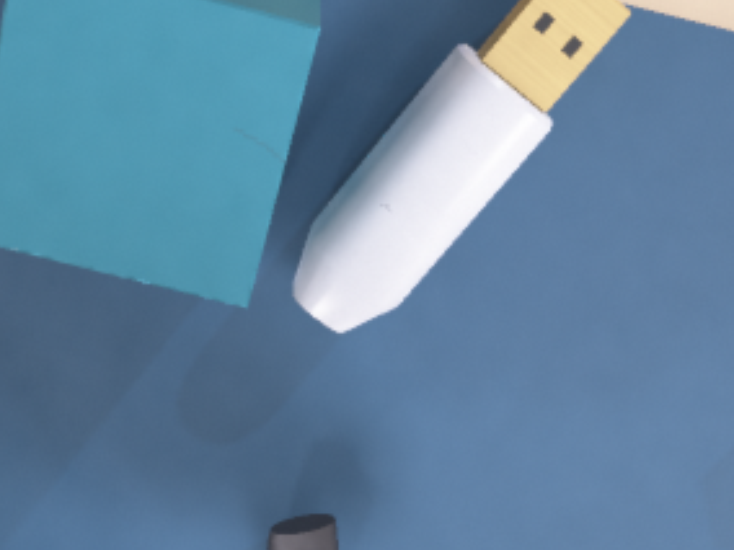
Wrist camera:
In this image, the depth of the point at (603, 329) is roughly 14.1cm.
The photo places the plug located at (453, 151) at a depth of 12.0cm.
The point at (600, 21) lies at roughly 12.0cm from the camera.
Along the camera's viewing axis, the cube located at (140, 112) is 10.6cm out.
